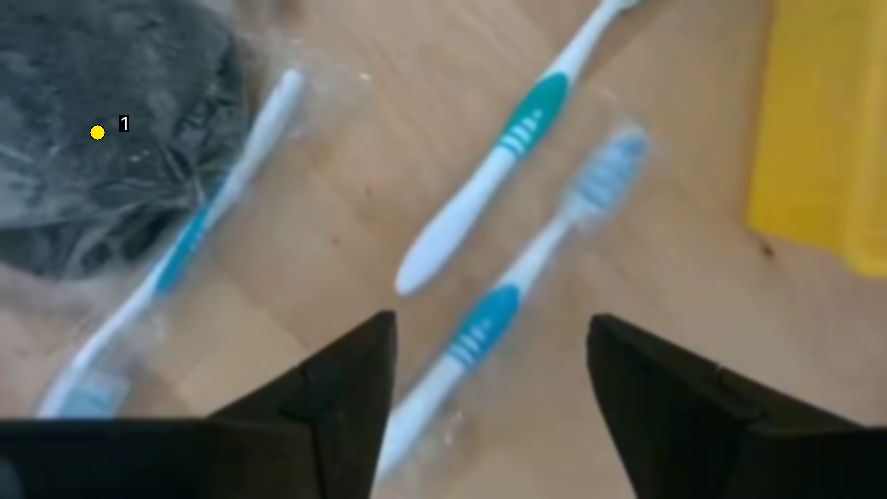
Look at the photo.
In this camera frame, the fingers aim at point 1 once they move up.
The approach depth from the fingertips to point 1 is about 3.6 centimeters.
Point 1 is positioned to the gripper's left.
